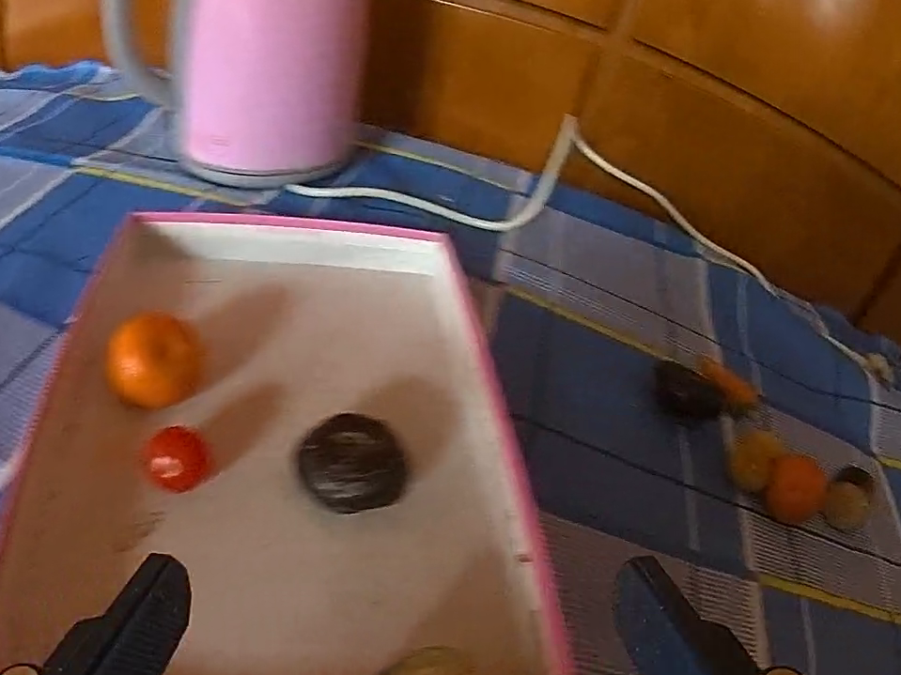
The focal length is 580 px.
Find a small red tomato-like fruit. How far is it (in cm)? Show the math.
Pixel: (177, 459)
Endpoints: (170, 427), (183, 492)
Apparent size = sqrt((183 - 170)**2 + (492 - 427)**2) = 66 px
Real size ~ 2.5 cm
Depth = focal length * real size / apparent size = 580 * 2.5 / 66 = 22.0 cm
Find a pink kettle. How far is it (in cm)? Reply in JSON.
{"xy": [273, 25], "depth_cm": 31.5}
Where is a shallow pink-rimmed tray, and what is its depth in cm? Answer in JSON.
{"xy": [443, 400], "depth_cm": 27.6}
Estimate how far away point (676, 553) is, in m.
0.250
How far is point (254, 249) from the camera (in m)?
0.322
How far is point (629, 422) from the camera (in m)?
0.306
